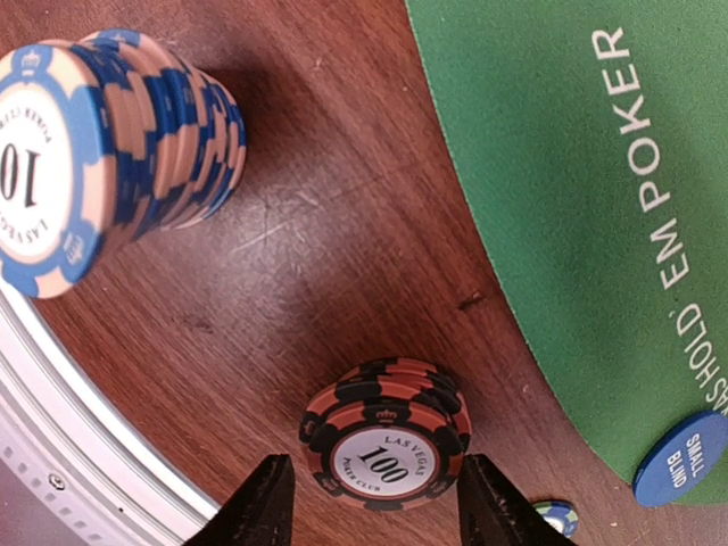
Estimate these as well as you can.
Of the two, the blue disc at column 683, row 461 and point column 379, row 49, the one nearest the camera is point column 379, row 49.
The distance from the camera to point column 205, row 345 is 10.0 centimeters.
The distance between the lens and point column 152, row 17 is 7.4 centimeters.
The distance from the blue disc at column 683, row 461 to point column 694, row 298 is 7.1 centimeters.
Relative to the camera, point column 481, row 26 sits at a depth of 7.1 centimeters.
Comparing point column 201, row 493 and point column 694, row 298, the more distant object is point column 201, row 493.
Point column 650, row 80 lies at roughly 7.1 centimeters from the camera.
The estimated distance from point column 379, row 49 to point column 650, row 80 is 6.8 centimeters.
